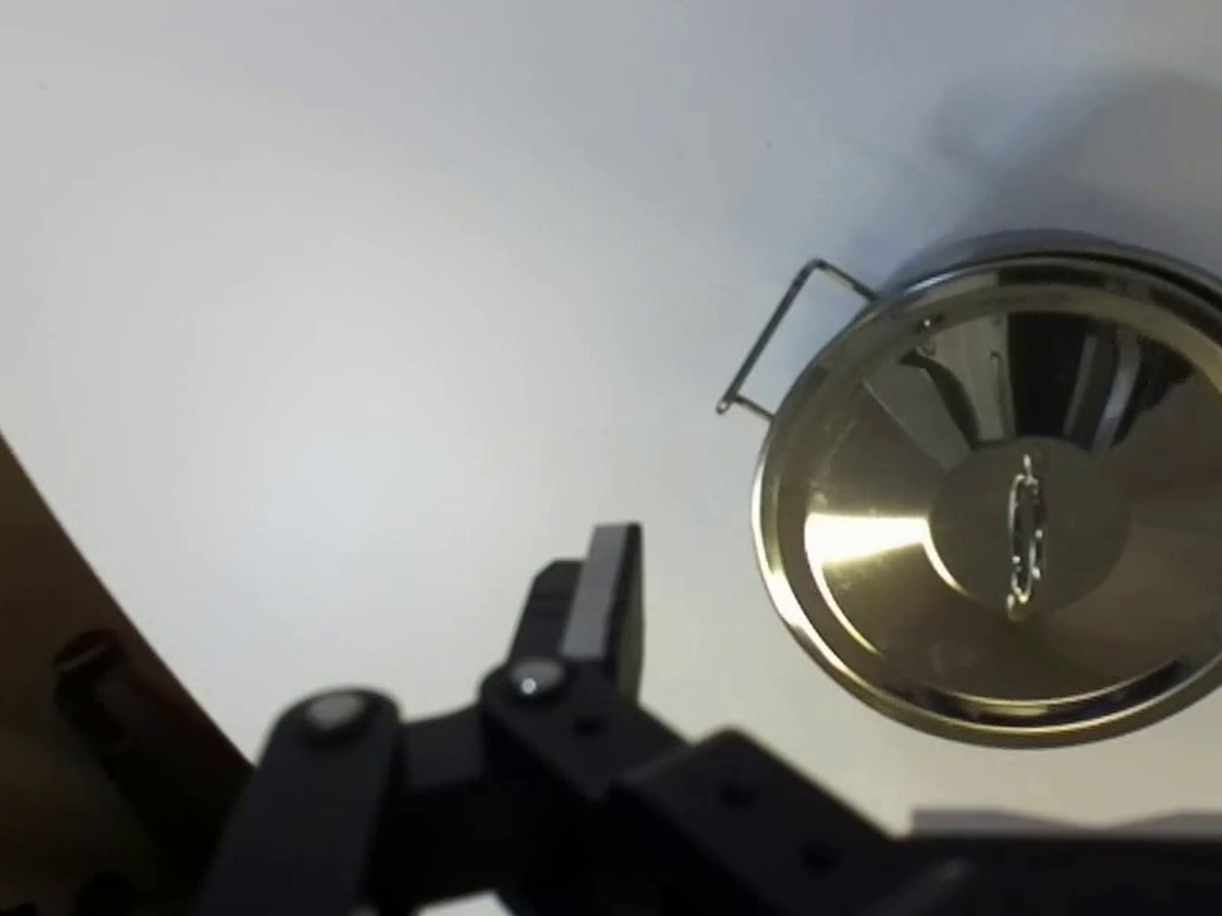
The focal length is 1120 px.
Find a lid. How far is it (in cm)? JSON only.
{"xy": [1056, 432], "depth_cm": 20.4}
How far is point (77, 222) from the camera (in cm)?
25.5
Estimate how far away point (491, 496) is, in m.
0.268
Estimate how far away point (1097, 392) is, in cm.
20.0
